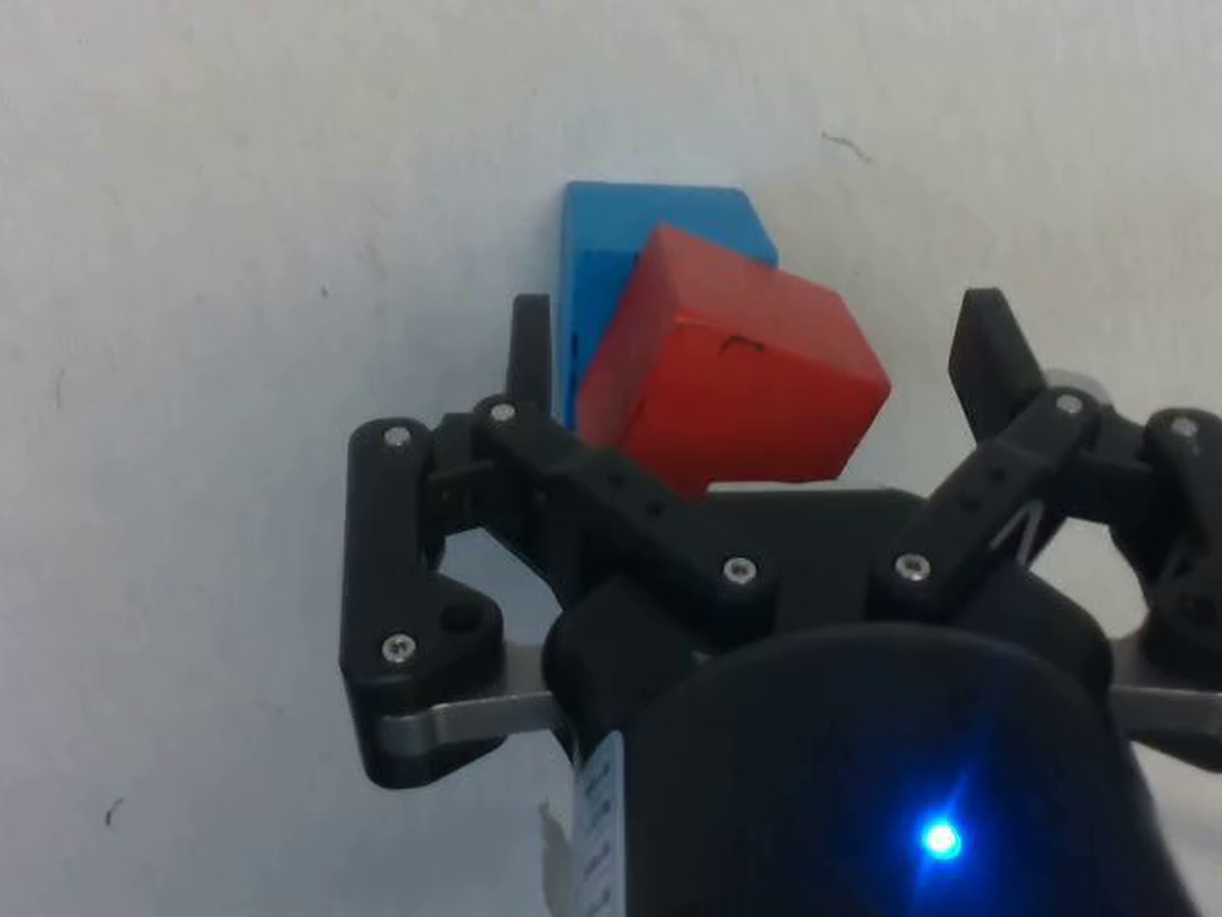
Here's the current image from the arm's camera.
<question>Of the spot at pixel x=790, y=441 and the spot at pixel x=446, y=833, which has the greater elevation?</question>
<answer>spot at pixel x=790, y=441</answer>
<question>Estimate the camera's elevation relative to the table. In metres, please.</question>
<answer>0.306</answer>
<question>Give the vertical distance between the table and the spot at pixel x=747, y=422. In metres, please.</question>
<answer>0.110</answer>
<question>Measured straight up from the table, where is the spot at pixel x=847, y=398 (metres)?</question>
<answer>0.113</answer>
